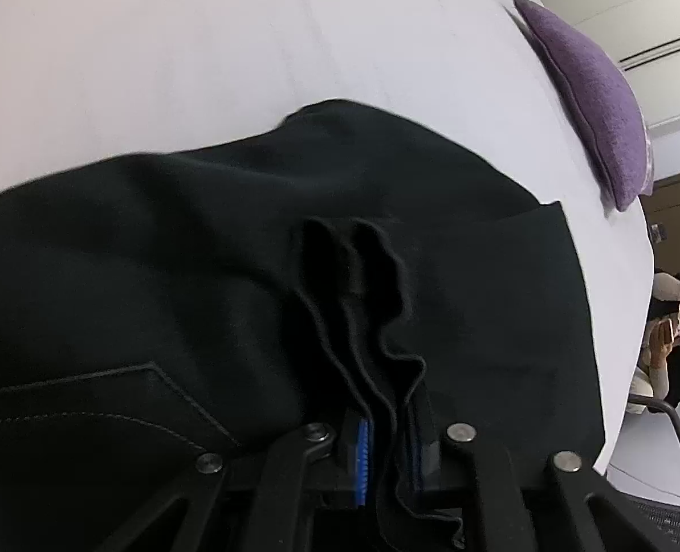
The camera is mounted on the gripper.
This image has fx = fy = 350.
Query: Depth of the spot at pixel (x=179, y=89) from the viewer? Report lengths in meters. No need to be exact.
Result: 0.13 metres
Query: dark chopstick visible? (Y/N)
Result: N
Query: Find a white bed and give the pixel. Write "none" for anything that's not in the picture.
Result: (x=214, y=21)
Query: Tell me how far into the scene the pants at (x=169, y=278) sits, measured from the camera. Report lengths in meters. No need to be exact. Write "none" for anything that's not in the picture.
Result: 0.09 metres
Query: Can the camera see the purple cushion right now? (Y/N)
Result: Y
